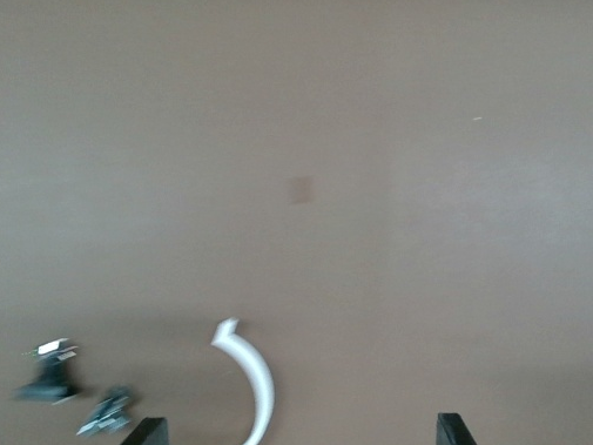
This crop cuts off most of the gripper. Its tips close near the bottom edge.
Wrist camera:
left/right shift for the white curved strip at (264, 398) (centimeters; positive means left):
6.7
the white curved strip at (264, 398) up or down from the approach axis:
down
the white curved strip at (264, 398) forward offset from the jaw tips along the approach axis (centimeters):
33.1
